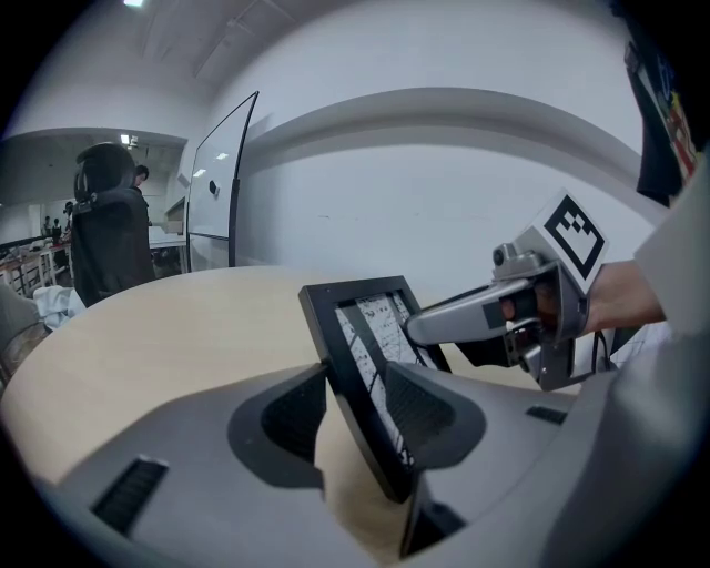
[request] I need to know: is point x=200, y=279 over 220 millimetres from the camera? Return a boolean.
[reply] True
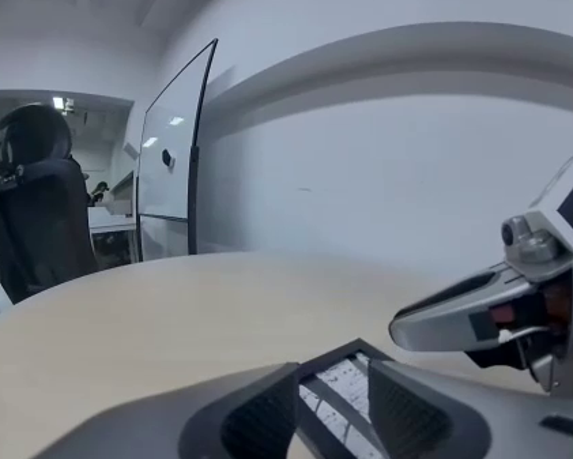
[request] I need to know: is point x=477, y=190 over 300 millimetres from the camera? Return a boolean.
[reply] True
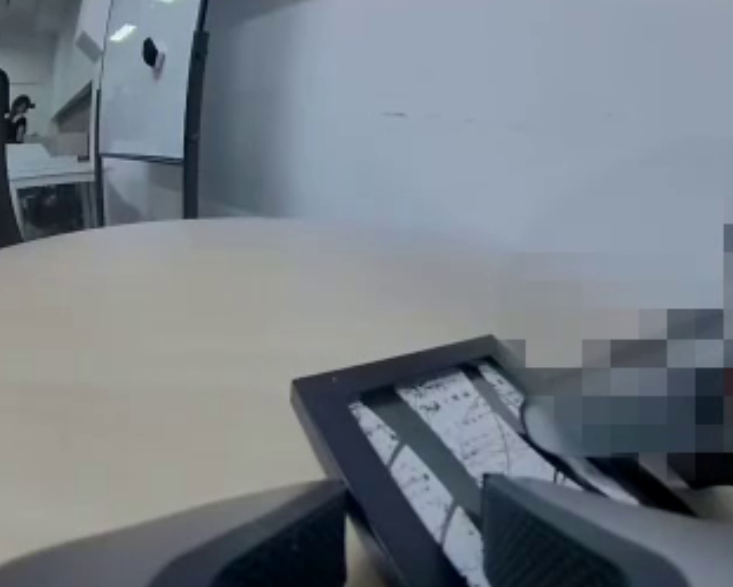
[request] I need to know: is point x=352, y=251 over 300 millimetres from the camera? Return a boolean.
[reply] True
